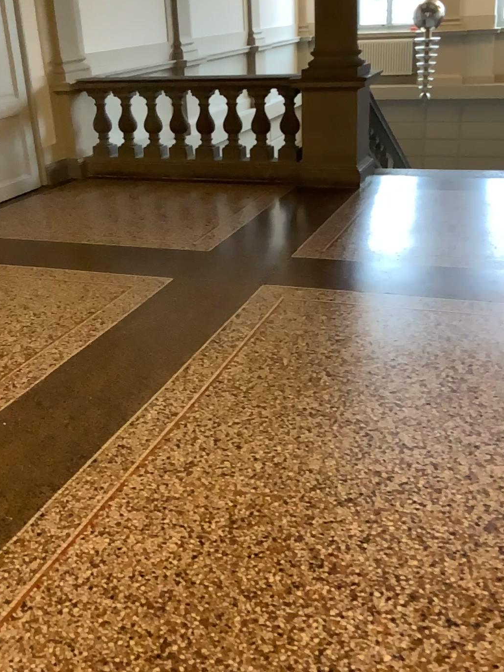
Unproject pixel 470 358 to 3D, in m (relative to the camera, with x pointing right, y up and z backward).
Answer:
(0.95, -0.10, -3.40)

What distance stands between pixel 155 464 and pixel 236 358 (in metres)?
0.87

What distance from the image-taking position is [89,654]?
6.36ft

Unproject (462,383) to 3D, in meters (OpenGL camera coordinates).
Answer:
(0.86, -0.20, -3.18)

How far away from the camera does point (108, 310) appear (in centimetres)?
409

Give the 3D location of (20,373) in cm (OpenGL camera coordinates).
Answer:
(-103, -16, -344)

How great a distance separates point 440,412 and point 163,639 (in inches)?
57.4

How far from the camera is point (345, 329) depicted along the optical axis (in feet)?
12.3

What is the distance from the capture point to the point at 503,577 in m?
2.13

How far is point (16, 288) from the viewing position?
4498 millimetres

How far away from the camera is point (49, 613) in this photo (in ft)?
6.80

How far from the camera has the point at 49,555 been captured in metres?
2.29

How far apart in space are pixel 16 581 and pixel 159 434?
834 mm

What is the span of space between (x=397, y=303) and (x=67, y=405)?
178 centimetres

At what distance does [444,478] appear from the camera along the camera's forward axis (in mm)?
2575

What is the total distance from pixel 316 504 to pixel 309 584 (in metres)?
0.37

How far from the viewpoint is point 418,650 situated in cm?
191

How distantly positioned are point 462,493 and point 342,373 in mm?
937
